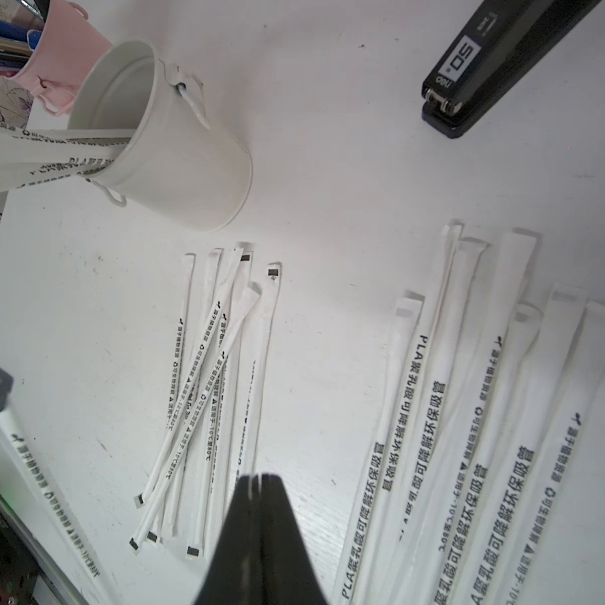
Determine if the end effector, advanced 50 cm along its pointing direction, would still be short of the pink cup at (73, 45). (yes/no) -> No.
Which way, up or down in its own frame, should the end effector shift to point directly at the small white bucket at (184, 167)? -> Move the gripper up.
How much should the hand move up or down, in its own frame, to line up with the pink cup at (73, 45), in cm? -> Go 14.8 cm up.
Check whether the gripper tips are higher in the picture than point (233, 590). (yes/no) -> Yes.
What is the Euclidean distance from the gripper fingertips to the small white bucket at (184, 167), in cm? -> 20.6 cm.
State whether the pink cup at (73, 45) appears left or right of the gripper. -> Left, I think.
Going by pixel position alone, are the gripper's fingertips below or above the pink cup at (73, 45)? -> The gripper's fingertips appear below the pink cup at (73, 45) in the shot.
